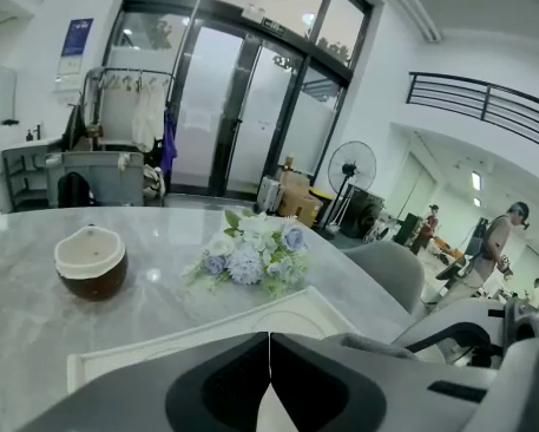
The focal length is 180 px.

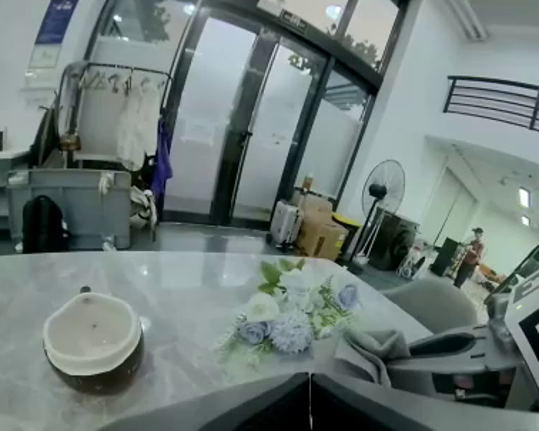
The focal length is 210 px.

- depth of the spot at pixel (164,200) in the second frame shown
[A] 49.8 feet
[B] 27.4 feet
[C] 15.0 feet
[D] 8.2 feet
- D
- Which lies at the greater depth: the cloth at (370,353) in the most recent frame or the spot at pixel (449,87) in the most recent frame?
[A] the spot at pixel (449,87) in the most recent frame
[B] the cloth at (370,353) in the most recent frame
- A
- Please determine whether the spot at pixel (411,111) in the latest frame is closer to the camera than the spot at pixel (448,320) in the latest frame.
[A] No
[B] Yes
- A
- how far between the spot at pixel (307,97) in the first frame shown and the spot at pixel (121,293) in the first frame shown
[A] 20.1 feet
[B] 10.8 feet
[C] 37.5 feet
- B
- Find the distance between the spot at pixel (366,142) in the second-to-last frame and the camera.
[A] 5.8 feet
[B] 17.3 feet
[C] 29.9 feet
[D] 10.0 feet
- D
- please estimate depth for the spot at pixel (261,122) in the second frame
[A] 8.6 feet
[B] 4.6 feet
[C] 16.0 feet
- A
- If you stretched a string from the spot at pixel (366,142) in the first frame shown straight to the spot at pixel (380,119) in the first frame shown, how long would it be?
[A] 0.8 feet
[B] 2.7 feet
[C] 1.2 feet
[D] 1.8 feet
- D
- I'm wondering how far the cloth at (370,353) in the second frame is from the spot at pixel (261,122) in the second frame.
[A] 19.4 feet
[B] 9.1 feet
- B
